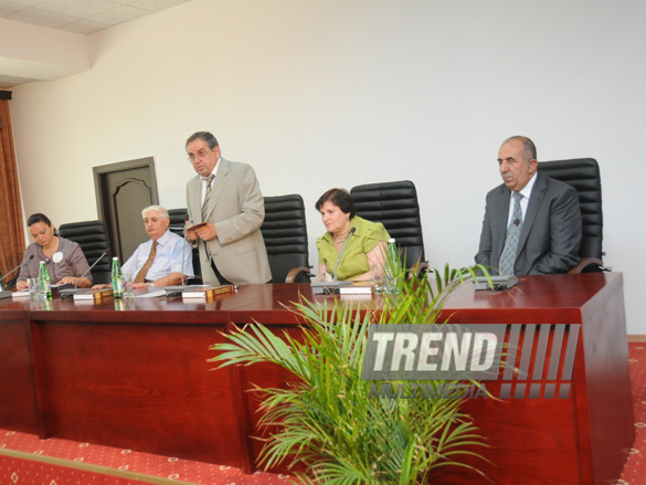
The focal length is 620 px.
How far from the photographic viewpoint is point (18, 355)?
9.10 feet

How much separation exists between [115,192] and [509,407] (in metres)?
5.19

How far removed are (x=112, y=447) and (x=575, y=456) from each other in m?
1.81

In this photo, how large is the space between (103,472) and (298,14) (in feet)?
12.7

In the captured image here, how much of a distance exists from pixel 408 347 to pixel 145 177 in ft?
15.8

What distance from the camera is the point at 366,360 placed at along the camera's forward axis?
4.79 feet

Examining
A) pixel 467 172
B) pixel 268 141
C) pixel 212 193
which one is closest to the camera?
pixel 212 193

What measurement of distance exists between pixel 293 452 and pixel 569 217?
1582 millimetres

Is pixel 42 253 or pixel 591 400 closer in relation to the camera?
pixel 591 400

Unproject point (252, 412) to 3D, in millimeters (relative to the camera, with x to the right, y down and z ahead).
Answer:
(-242, 583, 2120)

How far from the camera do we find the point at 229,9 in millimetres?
5142

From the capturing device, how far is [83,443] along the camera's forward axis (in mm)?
2616

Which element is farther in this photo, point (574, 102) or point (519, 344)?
point (574, 102)

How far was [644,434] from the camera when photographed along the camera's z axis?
7.14 feet

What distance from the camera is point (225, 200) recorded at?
3317 millimetres

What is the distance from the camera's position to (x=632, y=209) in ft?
12.3

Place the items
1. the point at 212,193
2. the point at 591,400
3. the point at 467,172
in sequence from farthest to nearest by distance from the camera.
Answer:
the point at 467,172 > the point at 212,193 > the point at 591,400

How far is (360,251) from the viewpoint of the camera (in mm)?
2938

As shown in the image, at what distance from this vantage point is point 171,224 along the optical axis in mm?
4501

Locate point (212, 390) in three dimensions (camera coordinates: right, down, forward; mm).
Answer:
(-395, 529, 2212)

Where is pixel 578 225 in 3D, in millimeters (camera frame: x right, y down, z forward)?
(1119, -73, 2720)

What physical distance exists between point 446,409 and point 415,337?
0.25 m

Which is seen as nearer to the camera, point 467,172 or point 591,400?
point 591,400
